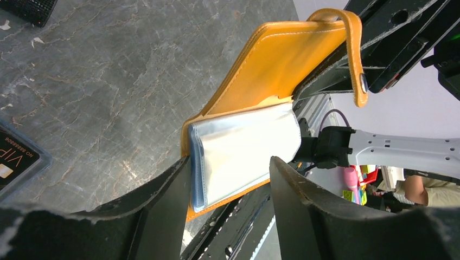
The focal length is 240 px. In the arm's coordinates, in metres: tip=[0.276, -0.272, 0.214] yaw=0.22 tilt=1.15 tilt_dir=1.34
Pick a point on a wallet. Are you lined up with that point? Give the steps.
Wallet: pixel (288, 47)
Going straight down, the gripper lands at: (230, 159)
Gap right in the image ≈ -0.007 m, ignoring height (the point only appears right of the landing spot because of the viewpoint)
Gap up in the image ≈ 0.056 m
Image right, in the arm's axes = (cos(yaw), sin(yaw)) = (cos(0.22), sin(0.22)) = (0.976, 0.218)
Image up, in the arm's axes = (-sin(yaw), cos(yaw)) = (-0.218, 0.976)
Move = gap right · image right + gap up · image up = -0.007 · (0.976, 0.218) + 0.056 · (-0.218, 0.976) = (-0.019, 0.053) m
New position = tip + move = (0.276, -0.272) + (-0.019, 0.053) = (0.257, -0.219) m
Distance to move = √((-0.019)² + 0.053²) = 0.056 m
Lined up (within 0.02 m)? 0.056 ≥ 0.02, so no
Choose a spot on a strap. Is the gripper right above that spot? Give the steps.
Strap: pixel (326, 14)
Going straight down, the gripper lands at: (230, 159)
Gap right in the image ≈ 0.001 m
Gap up in the image ≈ 0.069 m
Image right, in the arm's axes = (cos(yaw), sin(yaw)) = (cos(0.22), sin(0.22)) = (0.976, 0.218)
Image up, in the arm's axes = (-sin(yaw), cos(yaw)) = (-0.218, 0.976)
Move = gap right · image right + gap up · image up = 0.001 · (0.976, 0.218) + 0.069 · (-0.218, 0.976) = (-0.014, 0.068) m
New position = tip + move = (0.276, -0.272) + (-0.014, 0.068) = (0.262, -0.204) m
Distance to move = √((-0.014)² + 0.068²) = 0.069 m
Lined up (within 0.02 m)? 0.069 ≥ 0.02, so no
